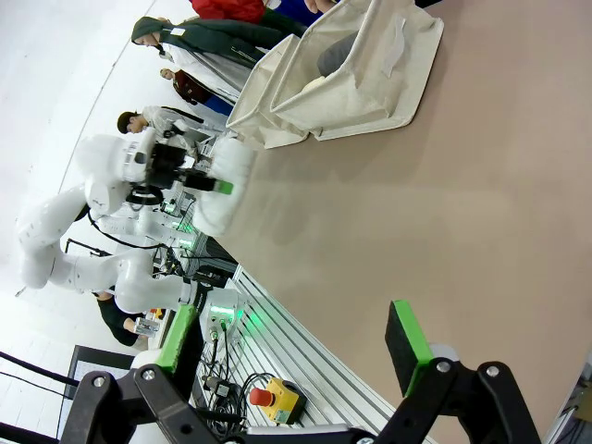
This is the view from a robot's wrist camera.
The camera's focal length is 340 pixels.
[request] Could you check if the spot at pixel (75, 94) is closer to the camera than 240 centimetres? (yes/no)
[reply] No
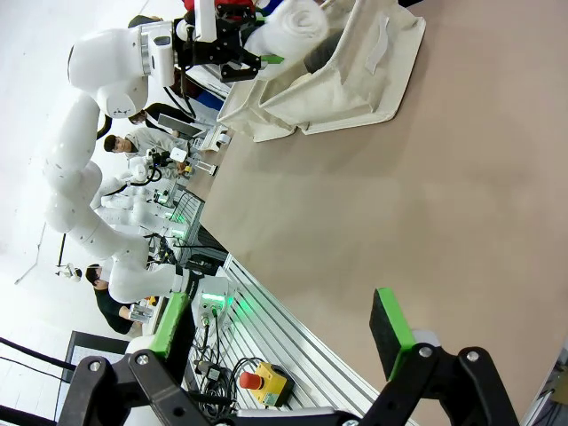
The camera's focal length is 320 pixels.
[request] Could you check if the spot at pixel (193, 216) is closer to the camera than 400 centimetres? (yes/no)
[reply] Yes
